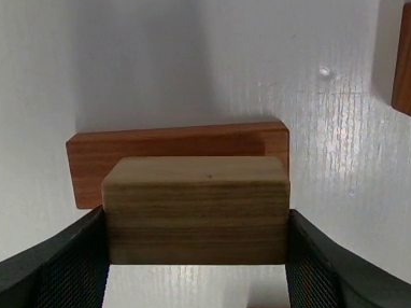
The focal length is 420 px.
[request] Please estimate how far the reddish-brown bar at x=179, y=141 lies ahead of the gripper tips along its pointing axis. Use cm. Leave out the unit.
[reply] 3.5
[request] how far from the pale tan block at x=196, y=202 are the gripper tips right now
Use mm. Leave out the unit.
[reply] 17
